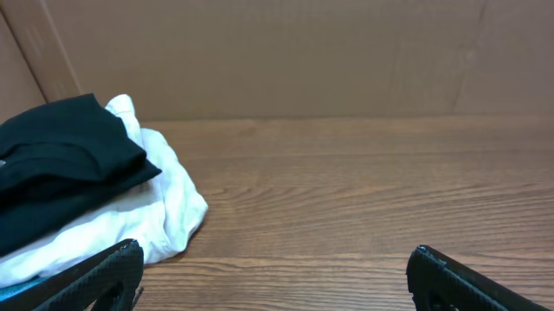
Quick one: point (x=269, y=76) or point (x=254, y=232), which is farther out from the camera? point (x=269, y=76)
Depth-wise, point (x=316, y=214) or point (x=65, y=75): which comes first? point (x=316, y=214)
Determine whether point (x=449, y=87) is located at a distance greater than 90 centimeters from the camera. no
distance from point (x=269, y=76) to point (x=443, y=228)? 41.2 centimeters
